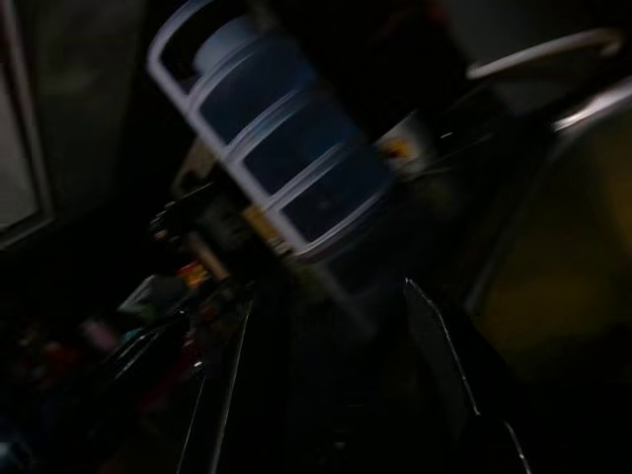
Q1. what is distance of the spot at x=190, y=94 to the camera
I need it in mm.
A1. Approx. 631 mm

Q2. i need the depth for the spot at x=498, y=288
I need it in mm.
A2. Approx. 283 mm

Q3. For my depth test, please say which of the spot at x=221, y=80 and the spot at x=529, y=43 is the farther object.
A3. The spot at x=221, y=80

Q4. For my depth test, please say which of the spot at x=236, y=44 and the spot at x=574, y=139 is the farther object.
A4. The spot at x=236, y=44

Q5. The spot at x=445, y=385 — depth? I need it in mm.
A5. Approx. 77 mm

